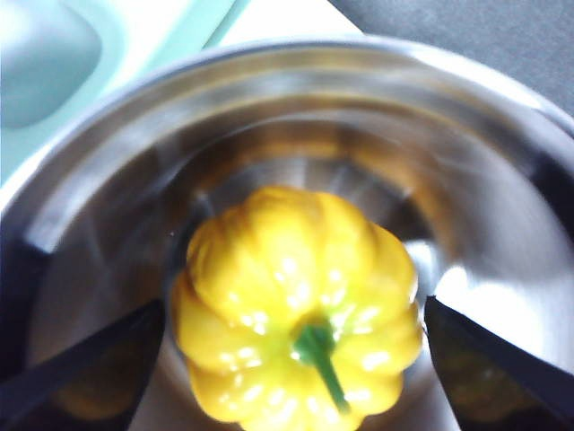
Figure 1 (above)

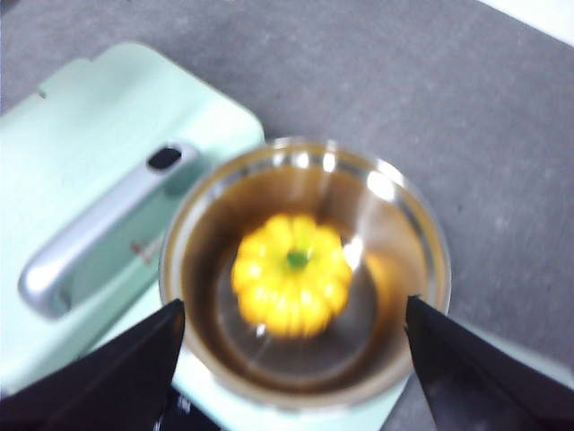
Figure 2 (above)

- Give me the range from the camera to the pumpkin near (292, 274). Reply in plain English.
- Roughly 25.1 cm from the viewpoint.
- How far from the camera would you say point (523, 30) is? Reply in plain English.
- I'd say 50.5 cm.
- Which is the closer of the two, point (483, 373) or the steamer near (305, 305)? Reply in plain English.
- Pretty sure it's point (483, 373).
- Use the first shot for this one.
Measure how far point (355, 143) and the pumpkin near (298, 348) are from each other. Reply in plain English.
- Approximately 7.0 cm.
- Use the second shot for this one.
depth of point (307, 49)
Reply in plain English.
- Its depth is about 47.6 cm.
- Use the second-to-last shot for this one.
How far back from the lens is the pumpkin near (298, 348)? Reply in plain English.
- Roughly 10.5 cm.
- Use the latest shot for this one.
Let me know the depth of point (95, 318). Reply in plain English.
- That's 26.1 cm.
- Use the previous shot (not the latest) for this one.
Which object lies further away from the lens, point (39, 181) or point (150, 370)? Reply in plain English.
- Point (150, 370), by depth.
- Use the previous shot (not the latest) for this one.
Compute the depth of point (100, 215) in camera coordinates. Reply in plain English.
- Estimated at 10.6 cm.
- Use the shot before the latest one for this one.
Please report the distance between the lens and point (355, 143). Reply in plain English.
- The depth is 13.6 cm.
